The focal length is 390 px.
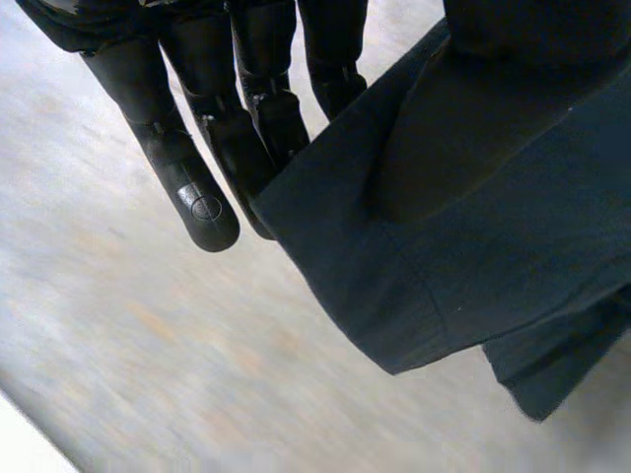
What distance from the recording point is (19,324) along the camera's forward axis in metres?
0.626

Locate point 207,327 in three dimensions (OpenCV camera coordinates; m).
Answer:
(-0.163, 0.131, 0.577)

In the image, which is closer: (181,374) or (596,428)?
(596,428)

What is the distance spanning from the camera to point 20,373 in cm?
60.6

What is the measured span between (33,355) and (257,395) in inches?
14.80

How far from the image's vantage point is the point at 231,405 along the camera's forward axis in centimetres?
54.7

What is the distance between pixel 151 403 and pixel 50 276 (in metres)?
0.278

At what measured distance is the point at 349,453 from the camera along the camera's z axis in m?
0.510

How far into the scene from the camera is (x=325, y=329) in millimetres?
551

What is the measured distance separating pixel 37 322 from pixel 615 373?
841 millimetres

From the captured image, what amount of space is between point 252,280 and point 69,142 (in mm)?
438

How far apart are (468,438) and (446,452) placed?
0.114ft

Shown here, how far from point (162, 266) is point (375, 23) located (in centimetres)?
53.8

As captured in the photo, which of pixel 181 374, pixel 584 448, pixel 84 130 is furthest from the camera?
pixel 84 130

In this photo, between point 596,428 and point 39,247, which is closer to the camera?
point 596,428

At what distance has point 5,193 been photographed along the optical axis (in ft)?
2.260

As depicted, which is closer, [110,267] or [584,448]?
[584,448]

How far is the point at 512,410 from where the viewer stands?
493 millimetres

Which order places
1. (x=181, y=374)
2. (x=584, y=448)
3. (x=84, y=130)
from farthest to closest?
(x=84, y=130) > (x=181, y=374) > (x=584, y=448)

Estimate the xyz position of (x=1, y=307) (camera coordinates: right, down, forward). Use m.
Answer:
(-0.524, 0.113, 0.638)

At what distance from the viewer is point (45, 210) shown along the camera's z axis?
0.668 metres

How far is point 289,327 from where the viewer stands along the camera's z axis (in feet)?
1.834

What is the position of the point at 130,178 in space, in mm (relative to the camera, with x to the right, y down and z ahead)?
(-316, -104, 656)
